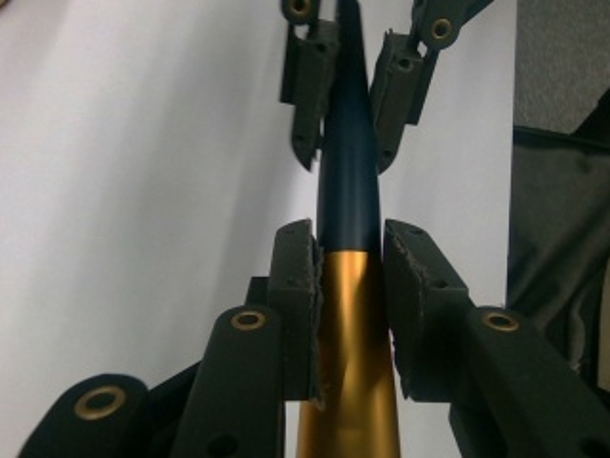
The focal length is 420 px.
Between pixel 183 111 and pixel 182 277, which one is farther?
pixel 183 111

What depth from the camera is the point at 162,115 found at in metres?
0.230

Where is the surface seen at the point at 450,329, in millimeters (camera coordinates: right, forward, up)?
(24, 68, -17)

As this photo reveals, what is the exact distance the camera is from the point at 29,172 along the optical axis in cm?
21.9

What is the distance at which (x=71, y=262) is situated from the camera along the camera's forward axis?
0.208 m

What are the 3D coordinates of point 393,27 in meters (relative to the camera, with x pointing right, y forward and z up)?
(0.054, 0.249, 0.122)

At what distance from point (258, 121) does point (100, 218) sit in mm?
98

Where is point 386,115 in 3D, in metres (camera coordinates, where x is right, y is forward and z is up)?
(0.022, 0.112, 0.031)

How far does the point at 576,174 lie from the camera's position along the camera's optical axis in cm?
32.0

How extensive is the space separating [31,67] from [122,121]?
64 mm

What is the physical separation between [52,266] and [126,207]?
46 millimetres

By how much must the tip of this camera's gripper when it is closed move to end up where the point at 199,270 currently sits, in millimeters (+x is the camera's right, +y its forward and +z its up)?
(-65, 96, -13)

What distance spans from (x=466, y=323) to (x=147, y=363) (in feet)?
0.569

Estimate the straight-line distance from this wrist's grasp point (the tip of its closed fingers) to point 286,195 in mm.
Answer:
113

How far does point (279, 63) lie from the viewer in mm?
240

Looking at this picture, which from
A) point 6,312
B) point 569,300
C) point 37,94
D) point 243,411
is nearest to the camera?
point 243,411

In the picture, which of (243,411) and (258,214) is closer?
(243,411)

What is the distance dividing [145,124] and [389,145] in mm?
157

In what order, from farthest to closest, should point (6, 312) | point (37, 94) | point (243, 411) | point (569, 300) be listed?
point (569, 300), point (37, 94), point (6, 312), point (243, 411)

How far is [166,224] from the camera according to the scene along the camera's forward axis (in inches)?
8.45

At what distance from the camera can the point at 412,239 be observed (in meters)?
0.084

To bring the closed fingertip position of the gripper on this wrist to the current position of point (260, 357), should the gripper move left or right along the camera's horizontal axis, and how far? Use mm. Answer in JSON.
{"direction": "left", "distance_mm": 18}

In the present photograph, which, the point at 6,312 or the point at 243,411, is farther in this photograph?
the point at 6,312

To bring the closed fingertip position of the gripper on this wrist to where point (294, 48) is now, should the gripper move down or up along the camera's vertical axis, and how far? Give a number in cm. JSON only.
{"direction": "up", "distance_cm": 5.3}

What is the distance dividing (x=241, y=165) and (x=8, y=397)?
0.155 m

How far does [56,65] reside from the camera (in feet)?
0.774

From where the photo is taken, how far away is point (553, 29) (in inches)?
40.27
